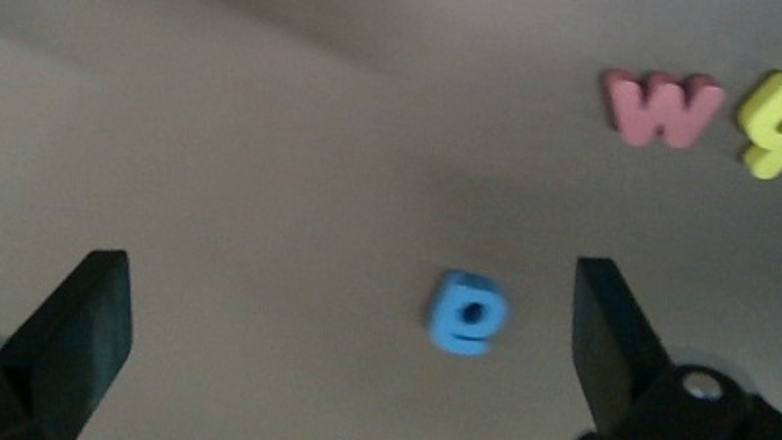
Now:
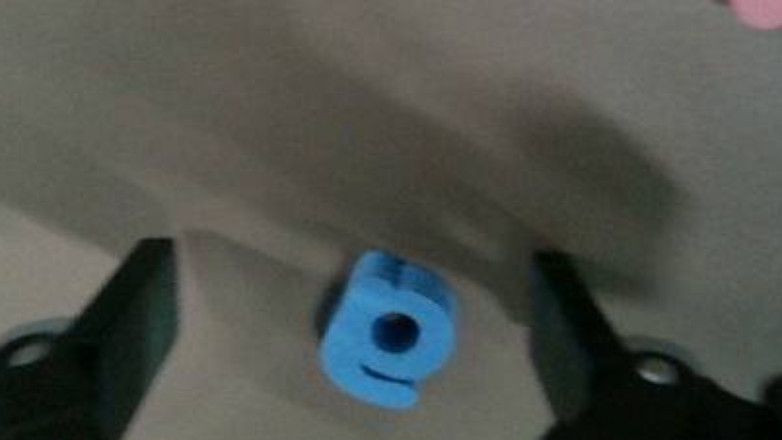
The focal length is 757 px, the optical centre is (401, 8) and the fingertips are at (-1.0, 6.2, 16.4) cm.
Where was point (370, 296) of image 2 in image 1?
[457, 294]
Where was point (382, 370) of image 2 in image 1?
[462, 334]
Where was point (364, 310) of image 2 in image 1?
[453, 301]
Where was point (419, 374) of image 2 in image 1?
[486, 333]
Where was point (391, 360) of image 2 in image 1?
[470, 328]
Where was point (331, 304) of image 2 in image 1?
[432, 302]
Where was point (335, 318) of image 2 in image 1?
[437, 306]
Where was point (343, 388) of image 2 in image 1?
[440, 346]
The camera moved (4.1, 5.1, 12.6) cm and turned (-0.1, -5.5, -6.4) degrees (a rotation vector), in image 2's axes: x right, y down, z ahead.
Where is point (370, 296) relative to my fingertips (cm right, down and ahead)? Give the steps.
In image 1: (457, 294)
Lens distortion: small
With the camera's turn undone = (457, 294) rotated by (0.1, 5.5, 6.4) degrees = (498, 304)
Parallax in x = 498 - 370 = 128 px
Pixels from centre = 498 - 401 = 97 px
Depth = (focal length × move right - pixels from centre × move ahead) / parallax = (757 × 4.1 - 97 × 12.6) / 128 = (3103.7 - 1222.2) / 128 = 1881.5 / 128 = 14.7 cm
Right of the camera = (x - centre x) × depth / focal length = (370 - 401) × 14.7 / 757 = -0.6 cm
Down from the camera = (y - centre y) × depth / focal length = (296 - 8) × 14.7 / 757 = 5.6 cm
Offset = (right, down, depth) - fingertips = (-0.6, 5.6, 14.7) - (-1.0, 6.2, 16.4) = (0.4, -0.6, -1.7) cm
Is that point where the fingertips would close? yes
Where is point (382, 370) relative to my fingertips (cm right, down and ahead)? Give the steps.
In image 1: (462, 334)
Lens distortion: small
With the camera's turn undone = (462, 334) rotated by (0.1, 5.5, 6.4) degrees = (498, 345)
Parallax in x = 498 - 382 = 116 px
Pixels from centre = 498 - 401 = 97 px
Depth = (focal length × move right - pixels from centre × move ahead) / parallax = (757 × 4.1 - 97 × 12.6) / 116 = (3103.7 - 1222.2) / 116 = 1881.5 / 116 = 16.2 cm
Right of the camera = (x - centre x) × depth / focal length = (382 - 401) × 16.2 / 757 = -0.4 cm
Down from the camera = (y - centre y) × depth / focal length = (370 - 8) × 16.2 / 757 = 7.7 cm
Offset = (right, down, depth) - fingertips = (-0.4, 7.7, 16.2) - (-1.0, 6.2, 16.4) = (0.6, 1.5, -0.2) cm
Is that point where the fingertips would close? maybe
